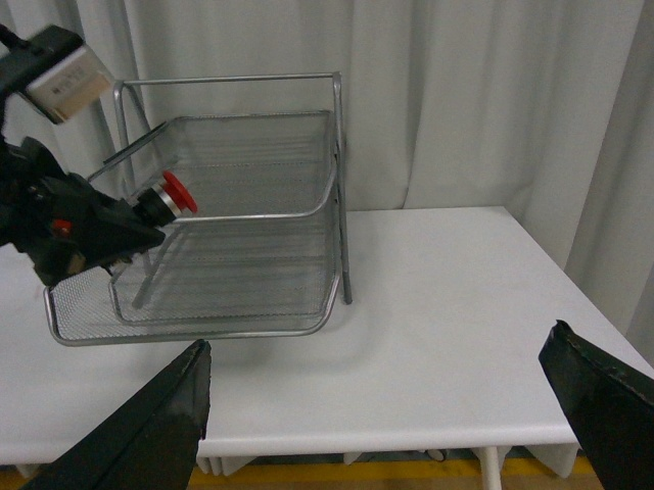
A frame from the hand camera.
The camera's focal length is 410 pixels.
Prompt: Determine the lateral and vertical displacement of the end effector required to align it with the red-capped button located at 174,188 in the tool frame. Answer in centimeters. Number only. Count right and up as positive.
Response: (-12.2, -4.1)

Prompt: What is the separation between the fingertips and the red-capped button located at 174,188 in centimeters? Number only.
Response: 24.3

